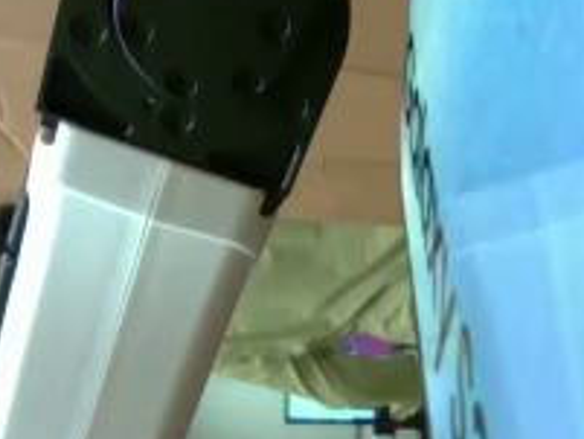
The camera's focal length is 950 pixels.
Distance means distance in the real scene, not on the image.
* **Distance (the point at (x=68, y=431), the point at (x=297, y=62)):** 12.2 centimeters
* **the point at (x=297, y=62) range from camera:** 21.9 centimeters
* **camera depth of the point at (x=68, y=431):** 27.0 centimeters
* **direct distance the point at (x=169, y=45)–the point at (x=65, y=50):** 2.2 centimeters
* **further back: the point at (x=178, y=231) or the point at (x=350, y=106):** the point at (x=350, y=106)
